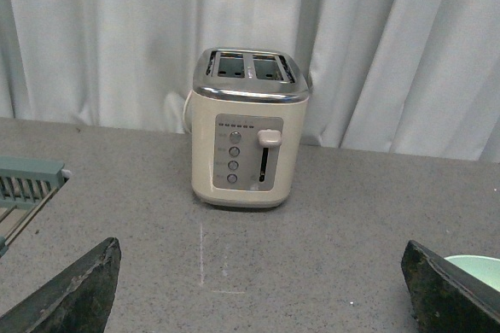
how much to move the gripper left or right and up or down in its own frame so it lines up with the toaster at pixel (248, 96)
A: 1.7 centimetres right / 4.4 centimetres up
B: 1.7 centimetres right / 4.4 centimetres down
B
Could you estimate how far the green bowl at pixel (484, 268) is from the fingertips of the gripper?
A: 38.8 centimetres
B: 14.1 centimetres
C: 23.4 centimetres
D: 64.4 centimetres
A
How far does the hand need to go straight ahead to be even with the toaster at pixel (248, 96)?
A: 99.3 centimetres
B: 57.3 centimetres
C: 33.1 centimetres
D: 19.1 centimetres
C
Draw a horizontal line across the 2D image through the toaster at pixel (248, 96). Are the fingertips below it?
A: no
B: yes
B
